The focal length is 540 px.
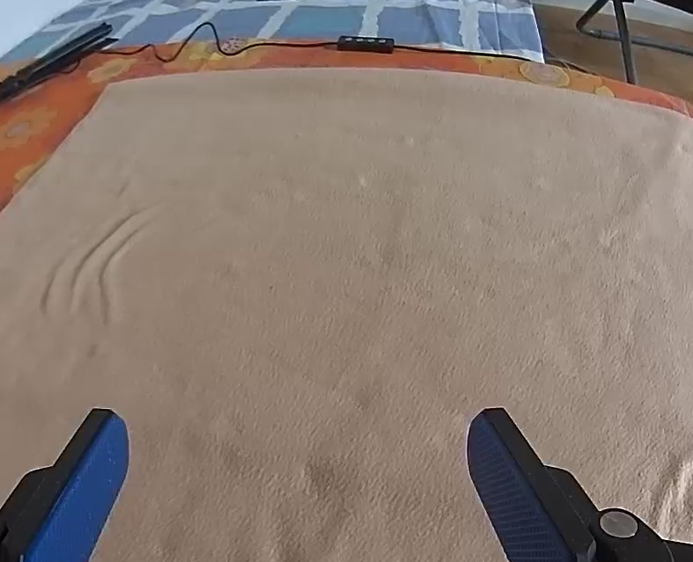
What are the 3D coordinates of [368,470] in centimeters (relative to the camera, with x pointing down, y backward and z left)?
(9.4, -25.8, -1.2)

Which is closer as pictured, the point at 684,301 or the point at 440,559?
the point at 440,559

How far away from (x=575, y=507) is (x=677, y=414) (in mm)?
248

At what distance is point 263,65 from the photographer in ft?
1.936

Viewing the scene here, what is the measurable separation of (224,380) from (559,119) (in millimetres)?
380

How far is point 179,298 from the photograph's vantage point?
340 mm

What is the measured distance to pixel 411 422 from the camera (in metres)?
0.276

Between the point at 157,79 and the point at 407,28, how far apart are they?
0.356 meters

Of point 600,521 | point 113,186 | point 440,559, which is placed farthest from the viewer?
point 113,186

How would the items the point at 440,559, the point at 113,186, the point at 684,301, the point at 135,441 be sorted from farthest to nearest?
the point at 113,186 > the point at 684,301 > the point at 135,441 > the point at 440,559

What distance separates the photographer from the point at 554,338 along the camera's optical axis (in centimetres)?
30.9

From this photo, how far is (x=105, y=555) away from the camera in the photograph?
0.229 metres

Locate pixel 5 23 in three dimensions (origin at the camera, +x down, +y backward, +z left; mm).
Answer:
(-520, -837, 671)

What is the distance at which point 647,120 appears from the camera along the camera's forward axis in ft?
1.547

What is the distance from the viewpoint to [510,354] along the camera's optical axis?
30.2 centimetres

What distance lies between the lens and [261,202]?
40.2 cm

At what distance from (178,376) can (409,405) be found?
132 millimetres

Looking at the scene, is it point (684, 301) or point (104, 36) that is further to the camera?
point (104, 36)

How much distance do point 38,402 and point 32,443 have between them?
2.9 centimetres

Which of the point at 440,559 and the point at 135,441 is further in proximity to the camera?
the point at 135,441

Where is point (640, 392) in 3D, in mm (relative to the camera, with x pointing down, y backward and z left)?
(65, -280, -173)

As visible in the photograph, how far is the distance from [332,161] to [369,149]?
0.034 meters

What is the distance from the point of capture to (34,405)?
0.287m
